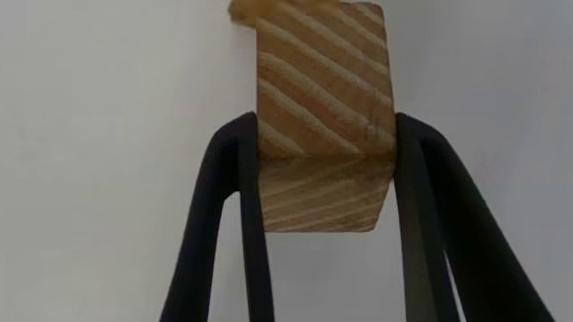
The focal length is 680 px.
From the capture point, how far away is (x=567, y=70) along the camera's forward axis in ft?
0.869

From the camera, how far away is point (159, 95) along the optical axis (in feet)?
0.859

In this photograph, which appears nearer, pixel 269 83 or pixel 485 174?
pixel 269 83

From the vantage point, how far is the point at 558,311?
29.9cm

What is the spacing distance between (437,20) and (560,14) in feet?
0.157

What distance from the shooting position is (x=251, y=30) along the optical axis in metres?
0.256

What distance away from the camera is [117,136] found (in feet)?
0.873

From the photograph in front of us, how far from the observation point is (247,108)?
0.264m

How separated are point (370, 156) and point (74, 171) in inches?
7.00

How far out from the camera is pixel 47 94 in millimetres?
260

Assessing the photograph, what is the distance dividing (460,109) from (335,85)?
15.4cm

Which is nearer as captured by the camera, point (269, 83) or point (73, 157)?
point (269, 83)

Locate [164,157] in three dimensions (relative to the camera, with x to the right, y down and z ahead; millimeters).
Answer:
(-49, -1, 269)

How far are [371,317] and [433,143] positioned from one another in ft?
0.627

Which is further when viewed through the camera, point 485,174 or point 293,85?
point 485,174

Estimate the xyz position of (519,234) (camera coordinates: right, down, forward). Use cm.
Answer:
(9.8, 3.1, 28.6)

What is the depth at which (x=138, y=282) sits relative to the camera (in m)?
0.286

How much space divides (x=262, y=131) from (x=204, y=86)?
0.469 feet

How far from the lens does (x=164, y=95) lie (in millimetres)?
262

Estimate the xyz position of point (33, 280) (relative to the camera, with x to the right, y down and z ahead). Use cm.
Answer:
(-10.7, 5.1, 28.4)
